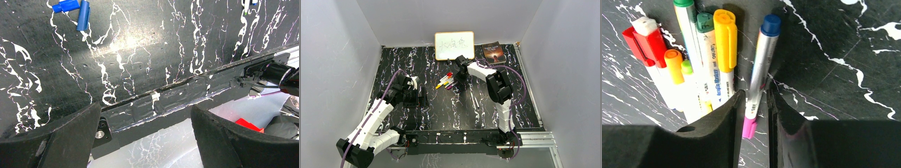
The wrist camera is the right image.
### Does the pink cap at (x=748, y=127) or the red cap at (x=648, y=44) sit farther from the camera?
The pink cap.

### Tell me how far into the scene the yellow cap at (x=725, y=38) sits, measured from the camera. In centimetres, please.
10.9 centimetres.

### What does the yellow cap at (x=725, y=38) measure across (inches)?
0.5 inches.

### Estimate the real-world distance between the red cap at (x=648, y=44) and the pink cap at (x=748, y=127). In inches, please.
4.2 inches.

